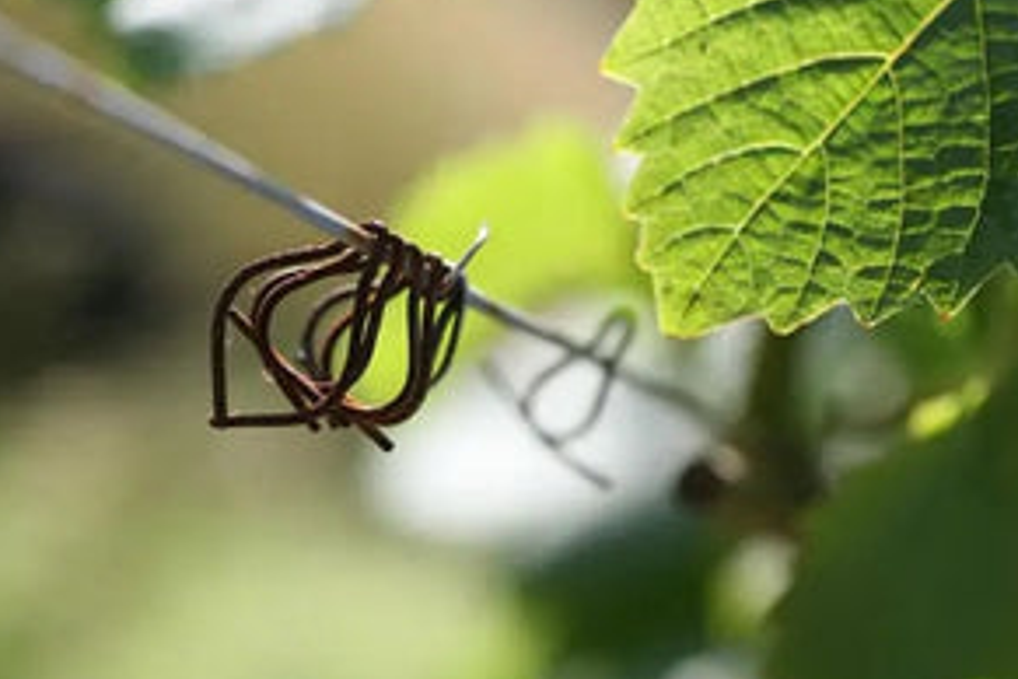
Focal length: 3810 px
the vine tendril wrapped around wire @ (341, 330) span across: 2.8 centimetres
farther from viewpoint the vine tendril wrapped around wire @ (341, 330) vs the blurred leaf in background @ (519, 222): the blurred leaf in background
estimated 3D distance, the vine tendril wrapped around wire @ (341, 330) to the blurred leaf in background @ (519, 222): 17.9 centimetres
